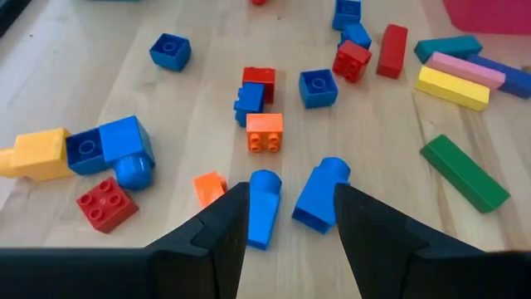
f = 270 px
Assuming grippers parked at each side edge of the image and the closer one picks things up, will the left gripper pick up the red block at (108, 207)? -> Yes
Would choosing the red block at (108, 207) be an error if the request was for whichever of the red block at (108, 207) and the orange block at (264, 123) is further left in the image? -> No
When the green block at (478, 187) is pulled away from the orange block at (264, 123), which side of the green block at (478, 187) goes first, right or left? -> Right
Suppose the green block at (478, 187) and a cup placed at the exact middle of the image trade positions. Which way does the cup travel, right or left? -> Right
